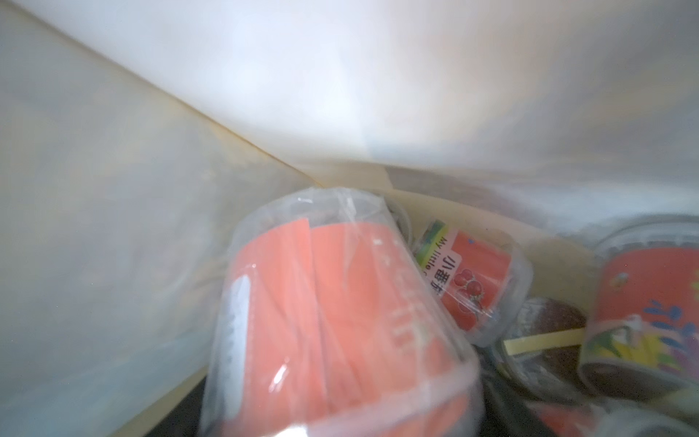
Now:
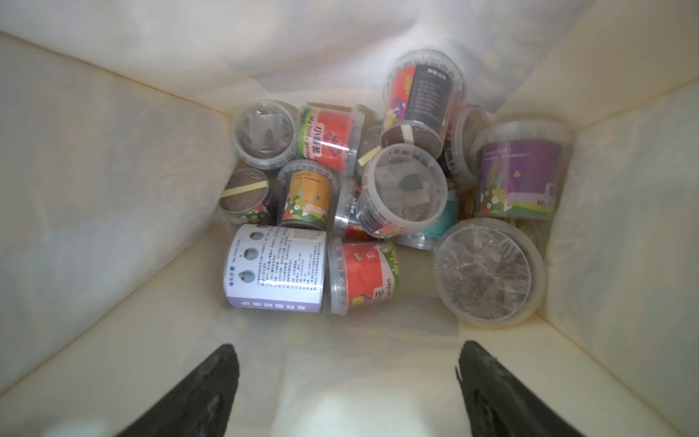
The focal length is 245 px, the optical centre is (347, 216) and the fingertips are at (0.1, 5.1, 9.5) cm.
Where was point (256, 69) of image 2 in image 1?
[404, 163]
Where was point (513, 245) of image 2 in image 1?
out of view
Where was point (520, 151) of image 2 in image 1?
out of view
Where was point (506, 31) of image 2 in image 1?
out of view
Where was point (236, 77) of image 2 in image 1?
[366, 163]
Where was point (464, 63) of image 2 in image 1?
out of view
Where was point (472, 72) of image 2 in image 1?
out of view
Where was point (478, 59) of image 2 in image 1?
out of view
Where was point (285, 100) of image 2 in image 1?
[409, 202]
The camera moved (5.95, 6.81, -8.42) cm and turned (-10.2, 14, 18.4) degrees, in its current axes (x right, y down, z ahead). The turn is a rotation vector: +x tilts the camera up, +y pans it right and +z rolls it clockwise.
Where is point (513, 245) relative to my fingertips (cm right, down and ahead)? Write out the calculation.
Match in image 1: out of view, so can't triangulate
Depth: about 18.2 cm
Right of the camera: about 12.3 cm
Down from the camera: about 2.0 cm
Offset = (right, down, depth) - fingertips = (12.3, 2.0, 18.2) - (0.1, 5.1, 9.5) = (12.2, -3.1, 8.7) cm
If I closed now, would that point be between the fingertips? no
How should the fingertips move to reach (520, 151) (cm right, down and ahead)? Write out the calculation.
Match in image 1: out of view, so can't triangulate
Depth: about 18.8 cm
Right of the camera: about 13.2 cm
Down from the camera: about -4.7 cm
Offset = (right, down, depth) - fingertips = (13.2, -4.7, 18.8) - (0.1, 5.1, 9.5) = (13.1, -9.8, 9.3) cm
If I closed now, would that point be between the fingertips? no
